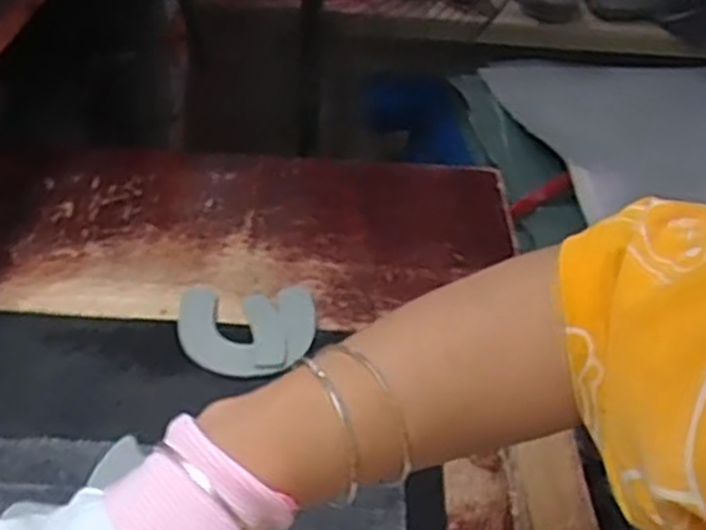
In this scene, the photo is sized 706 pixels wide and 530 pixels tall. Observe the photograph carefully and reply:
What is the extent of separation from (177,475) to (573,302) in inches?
6.43

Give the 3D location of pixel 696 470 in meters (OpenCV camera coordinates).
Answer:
(0.111, 0.066, 0.274)

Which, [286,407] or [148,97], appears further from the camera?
[148,97]

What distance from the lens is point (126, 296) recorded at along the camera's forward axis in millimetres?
592

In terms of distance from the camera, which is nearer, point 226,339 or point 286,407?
point 286,407

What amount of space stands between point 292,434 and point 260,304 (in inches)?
11.20

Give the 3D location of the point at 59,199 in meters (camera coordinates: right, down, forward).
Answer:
(-0.241, -0.054, 0.691)

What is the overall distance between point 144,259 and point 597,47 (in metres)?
1.332

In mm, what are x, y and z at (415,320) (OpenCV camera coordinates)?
(25, 22, 343)

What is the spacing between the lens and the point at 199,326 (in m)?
0.565

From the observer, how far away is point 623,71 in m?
1.658

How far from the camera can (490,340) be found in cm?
33.1

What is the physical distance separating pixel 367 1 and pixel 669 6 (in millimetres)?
625

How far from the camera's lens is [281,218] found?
2.268 ft

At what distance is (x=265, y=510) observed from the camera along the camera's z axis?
300 millimetres

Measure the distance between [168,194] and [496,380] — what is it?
0.447 metres

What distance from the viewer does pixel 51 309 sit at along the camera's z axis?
0.577 metres

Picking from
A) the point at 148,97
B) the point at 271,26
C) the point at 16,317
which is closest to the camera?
the point at 16,317

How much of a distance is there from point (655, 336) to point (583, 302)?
39 mm

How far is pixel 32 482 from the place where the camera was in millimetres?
451

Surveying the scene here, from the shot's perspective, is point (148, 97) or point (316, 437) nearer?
point (316, 437)

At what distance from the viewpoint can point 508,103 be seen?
1.526 metres

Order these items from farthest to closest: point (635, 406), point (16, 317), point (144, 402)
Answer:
point (16, 317), point (144, 402), point (635, 406)
